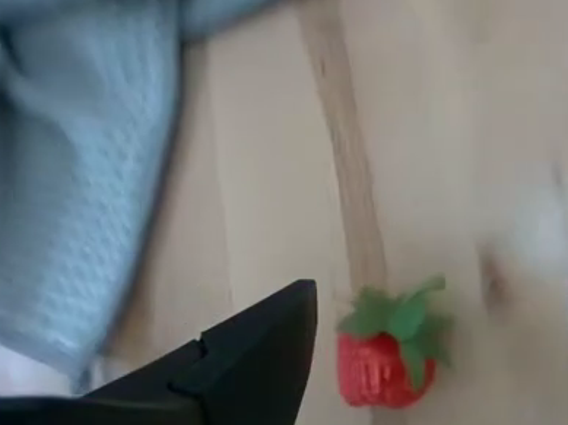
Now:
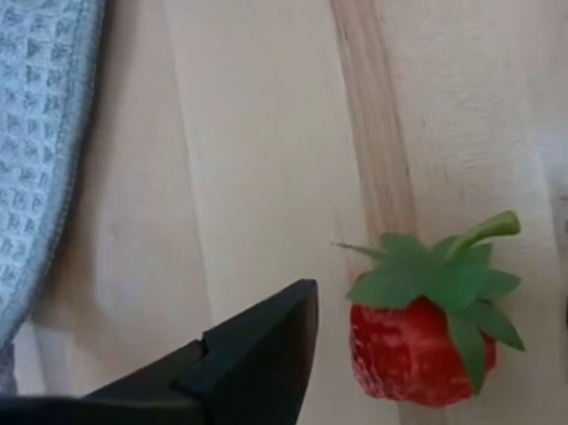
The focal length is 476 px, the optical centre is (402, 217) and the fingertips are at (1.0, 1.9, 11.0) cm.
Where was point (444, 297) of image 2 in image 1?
[398, 331]
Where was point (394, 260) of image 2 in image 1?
[367, 306]
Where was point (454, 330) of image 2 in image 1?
[404, 354]
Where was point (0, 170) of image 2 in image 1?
[88, 241]
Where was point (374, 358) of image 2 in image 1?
[352, 374]
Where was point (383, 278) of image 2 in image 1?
[359, 318]
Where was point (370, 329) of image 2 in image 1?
[349, 354]
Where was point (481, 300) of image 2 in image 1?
[423, 333]
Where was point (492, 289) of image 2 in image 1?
[430, 327]
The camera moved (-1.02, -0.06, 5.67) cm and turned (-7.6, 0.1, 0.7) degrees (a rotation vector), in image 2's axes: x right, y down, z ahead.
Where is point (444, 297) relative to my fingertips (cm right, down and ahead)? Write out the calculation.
Same point in image 1: (398, 331)
Lens distortion: small
Corrected for the turn = (398, 331) rotated by (7.6, -0.1, -0.7) degrees = (398, 266)
Parallax in x = 398 − 444 = -46 px
Pixels from centre = 398 − 402 = -4 px
Depth = (focal length × move right − pixels from centre × move ahead) ÷ parallax = (476 × (-1.02) − (-4) × 5.67) ÷ (-46) = (-485.52 − (-22.68)) ÷ (-46) = -462.84 ÷ (-46) = 10.1 cm
Right of the camera = (x − centre x) × depth ÷ focal length = (444 − 402) × 10.1 ÷ 476 = 0.9 cm
Down from the camera = (y − centre y) × depth ÷ focal length = (297 − 217) × 10.1 ÷ 476 = 1.7 cm
From the fingertips = (right, down, depth) − fingertips = (0.9, 1.7, 10.1) − (1.0, 1.9, 11.0) = (-0.1, -0.2, -0.9) cm
If I closed now, would that point be between the fingertips? yes
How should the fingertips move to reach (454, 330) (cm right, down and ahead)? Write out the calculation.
Same point in image 1: (404, 354)
Lens distortion: small
Corrected for the turn = (404, 354) rotated by (7.6, -0.1, -0.7) degrees = (404, 288)
Parallax in x = 404 − 454 = -50 px
Pixels from centre = 404 − 402 = 2 px
Depth = (focal length × move right − pixels from centre × move ahead) ÷ parallax = (476 × (-1.02) − 2 × 5.67) ÷ (-50) = (-485.52 − 11.34) ÷ (-50) = -496.86 ÷ (-50) = 9.9 cm
Right of the camera = (x − centre x) × depth ÷ focal length = (454 − 402) × 9.9 ÷ 476 = 1.1 cm
Down from the camera = (y − centre y) × depth ÷ focal length = (330 − 217) × 9.9 ÷ 476 = 2.4 cm
From the fingertips = (right, down, depth) − fingertips = (1.1, 2.4, 9.9) − (1.0, 1.9, 11.0) = (0.1, 0.5, -1.1) cm
If I closed now, would that point be between the fingertips? yes
